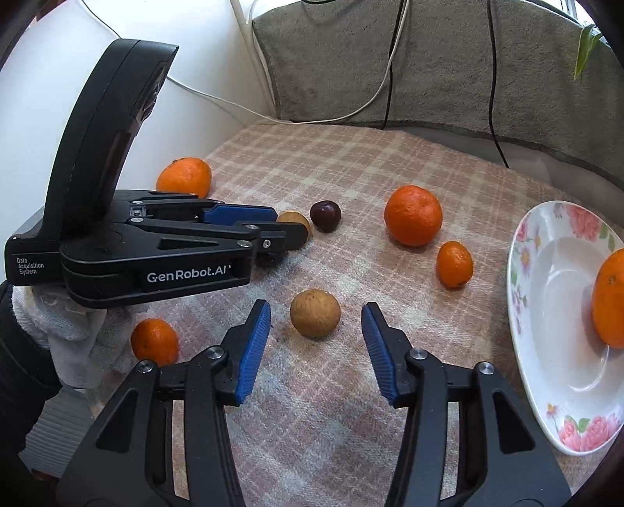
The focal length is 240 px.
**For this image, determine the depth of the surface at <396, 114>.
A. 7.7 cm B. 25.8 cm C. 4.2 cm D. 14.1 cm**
B

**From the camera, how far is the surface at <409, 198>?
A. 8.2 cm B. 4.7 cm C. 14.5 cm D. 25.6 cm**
C

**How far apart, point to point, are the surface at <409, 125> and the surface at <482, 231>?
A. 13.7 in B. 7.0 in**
B

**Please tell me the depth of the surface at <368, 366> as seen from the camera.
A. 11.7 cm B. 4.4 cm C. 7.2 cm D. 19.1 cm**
A

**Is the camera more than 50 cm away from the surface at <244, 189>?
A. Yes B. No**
B

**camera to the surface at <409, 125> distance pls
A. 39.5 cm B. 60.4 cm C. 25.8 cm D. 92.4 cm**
C

